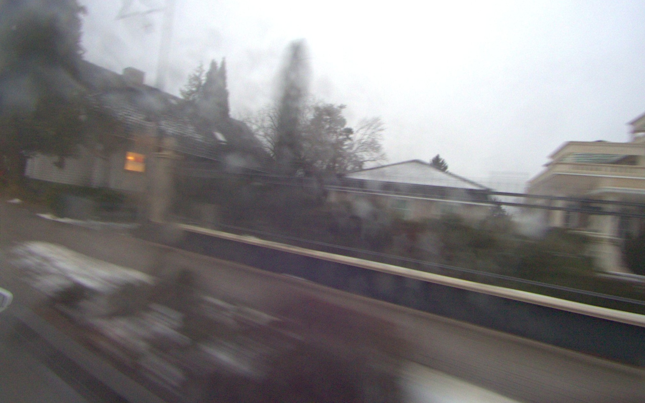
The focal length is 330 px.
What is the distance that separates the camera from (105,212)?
1139 centimetres

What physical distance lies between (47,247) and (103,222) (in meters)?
5.47

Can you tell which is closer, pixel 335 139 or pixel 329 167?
pixel 335 139

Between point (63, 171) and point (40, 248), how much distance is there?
15369mm

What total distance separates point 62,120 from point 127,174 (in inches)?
198

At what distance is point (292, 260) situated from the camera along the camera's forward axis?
250 inches

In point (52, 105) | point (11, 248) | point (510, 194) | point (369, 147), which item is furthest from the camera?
point (369, 147)

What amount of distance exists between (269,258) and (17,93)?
1315 cm

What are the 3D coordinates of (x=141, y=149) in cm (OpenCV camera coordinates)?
(-986, -317, 1794)

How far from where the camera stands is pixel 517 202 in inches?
188

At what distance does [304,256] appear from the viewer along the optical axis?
247 inches

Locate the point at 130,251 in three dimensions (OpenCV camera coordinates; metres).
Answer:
(-4.11, 0.83, 7.04)

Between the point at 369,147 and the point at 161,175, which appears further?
the point at 369,147

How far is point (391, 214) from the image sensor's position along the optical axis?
7.95 metres

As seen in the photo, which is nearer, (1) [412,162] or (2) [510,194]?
(2) [510,194]

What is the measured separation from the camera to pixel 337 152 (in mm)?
19586

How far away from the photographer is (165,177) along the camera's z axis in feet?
27.6

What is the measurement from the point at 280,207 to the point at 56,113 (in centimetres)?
1122

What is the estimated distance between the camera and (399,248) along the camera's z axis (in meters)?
7.57

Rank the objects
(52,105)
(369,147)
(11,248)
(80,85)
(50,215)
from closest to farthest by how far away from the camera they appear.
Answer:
(11,248)
(50,215)
(52,105)
(80,85)
(369,147)

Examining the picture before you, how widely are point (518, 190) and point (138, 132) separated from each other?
18645mm

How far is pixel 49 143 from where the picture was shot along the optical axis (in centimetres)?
1316

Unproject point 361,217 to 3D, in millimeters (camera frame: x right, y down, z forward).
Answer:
(926, 163, 8155)
